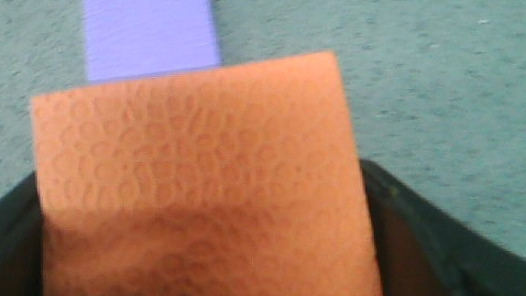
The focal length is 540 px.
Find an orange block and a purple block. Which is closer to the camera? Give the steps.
Orange block: at (208, 227), depth ≈ 9.3 cm
Purple block: at (150, 25), depth ≈ 24.9 cm
Depths: 9.3 < 24.9
Answer: orange block
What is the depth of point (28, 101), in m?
0.299
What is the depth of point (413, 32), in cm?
31.1
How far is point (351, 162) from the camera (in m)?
0.098
